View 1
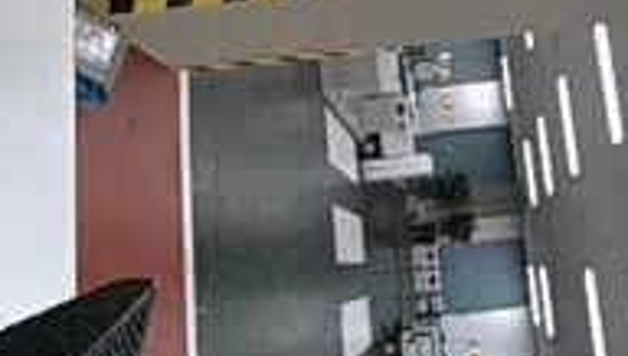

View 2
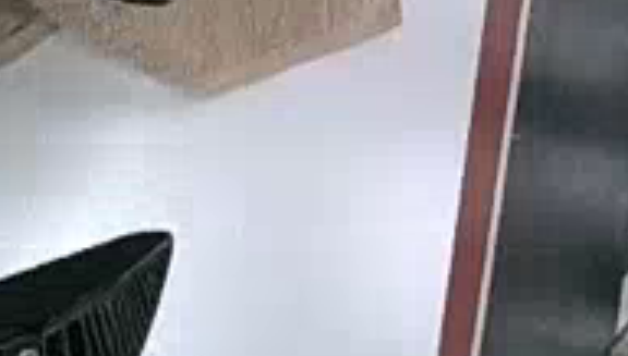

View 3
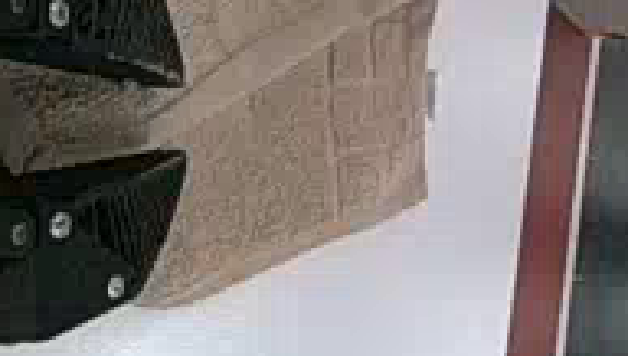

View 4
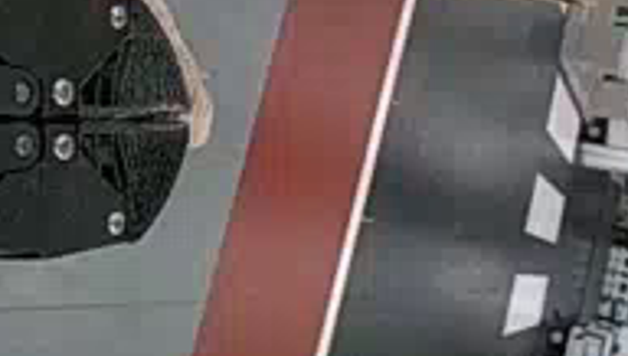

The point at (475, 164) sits 4.42m from the camera.
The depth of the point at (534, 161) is 5.99m.
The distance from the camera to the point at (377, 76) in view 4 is 2.87m.
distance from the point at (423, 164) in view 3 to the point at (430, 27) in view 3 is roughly 0.07m
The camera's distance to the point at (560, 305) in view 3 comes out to 2.80m.
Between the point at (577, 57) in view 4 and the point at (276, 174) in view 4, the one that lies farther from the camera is the point at (577, 57) in view 4.
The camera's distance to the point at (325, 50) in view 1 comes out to 2.85m.
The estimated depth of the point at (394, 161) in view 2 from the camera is 0.45m.
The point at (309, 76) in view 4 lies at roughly 2.40m from the camera.
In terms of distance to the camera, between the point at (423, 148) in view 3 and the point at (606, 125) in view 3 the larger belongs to the point at (606, 125) in view 3.
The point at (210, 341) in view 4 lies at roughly 2.23m from the camera.
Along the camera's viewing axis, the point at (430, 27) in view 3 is 0.34m out.
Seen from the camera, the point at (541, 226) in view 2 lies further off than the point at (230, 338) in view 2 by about 3.31m.
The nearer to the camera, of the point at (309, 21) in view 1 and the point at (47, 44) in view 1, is the point at (47, 44) in view 1.
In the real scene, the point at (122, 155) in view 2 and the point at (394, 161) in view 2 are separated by 0.20m, point to point.
